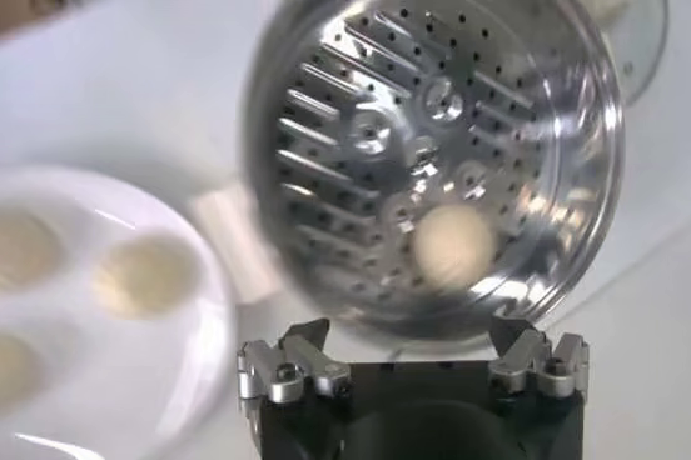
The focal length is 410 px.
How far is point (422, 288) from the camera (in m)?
0.35
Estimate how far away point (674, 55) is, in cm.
59.4
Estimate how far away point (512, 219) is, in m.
0.39
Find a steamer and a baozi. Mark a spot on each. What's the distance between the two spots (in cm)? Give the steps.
Steamer: pixel (372, 114), depth ≈ 33.6 cm
Baozi: pixel (452, 245), depth ≈ 33.6 cm
Offset in the image plane ≈ 12.5 cm
Depth offset = 33.6 − 33.6 = 0.0 cm
Straight-line distance = √(offset in the image plane² + depth offset²) = √(12.5² + 0.0²) = 12.5 cm
